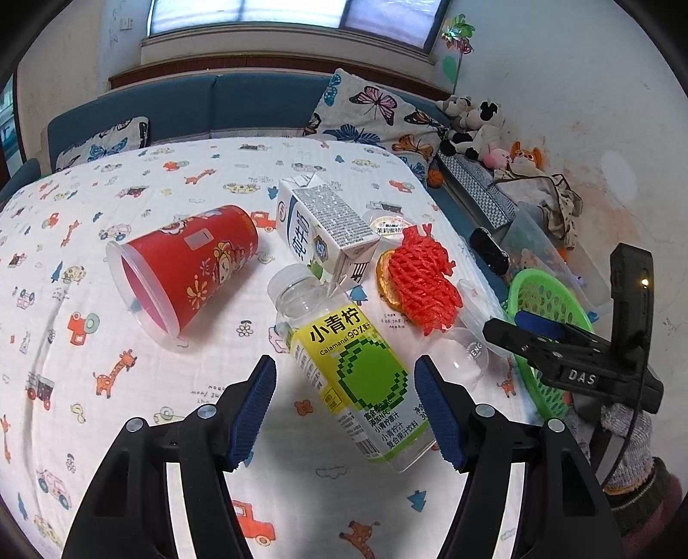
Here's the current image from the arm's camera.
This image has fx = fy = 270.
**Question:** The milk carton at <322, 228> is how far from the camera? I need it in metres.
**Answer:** 0.199 metres

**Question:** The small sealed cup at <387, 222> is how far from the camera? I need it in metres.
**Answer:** 0.330 metres

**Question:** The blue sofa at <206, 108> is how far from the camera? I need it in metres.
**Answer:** 0.817 metres

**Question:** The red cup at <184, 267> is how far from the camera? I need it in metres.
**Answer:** 0.148 metres

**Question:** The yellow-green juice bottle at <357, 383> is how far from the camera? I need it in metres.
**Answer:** 0.153 metres

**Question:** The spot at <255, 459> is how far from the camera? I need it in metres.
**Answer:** 0.146 metres

